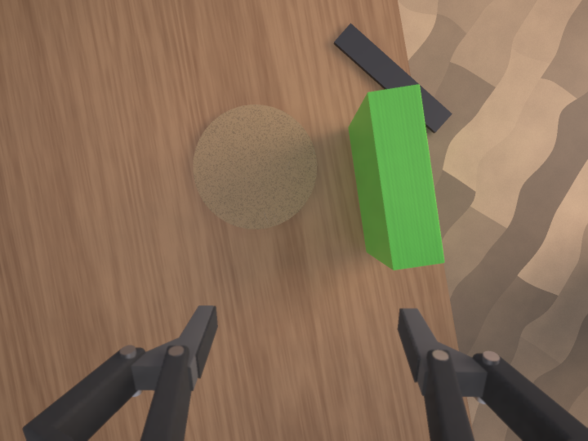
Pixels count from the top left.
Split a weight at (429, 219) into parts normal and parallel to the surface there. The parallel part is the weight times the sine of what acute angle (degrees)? 0 degrees
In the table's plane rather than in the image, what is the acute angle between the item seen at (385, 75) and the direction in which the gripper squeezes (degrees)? 41 degrees
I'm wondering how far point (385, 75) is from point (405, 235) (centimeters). 15 centimetres
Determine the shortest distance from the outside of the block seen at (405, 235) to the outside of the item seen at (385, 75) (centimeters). 2 centimetres
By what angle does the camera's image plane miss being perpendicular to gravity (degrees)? 2 degrees
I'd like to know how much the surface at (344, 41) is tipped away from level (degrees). 0 degrees
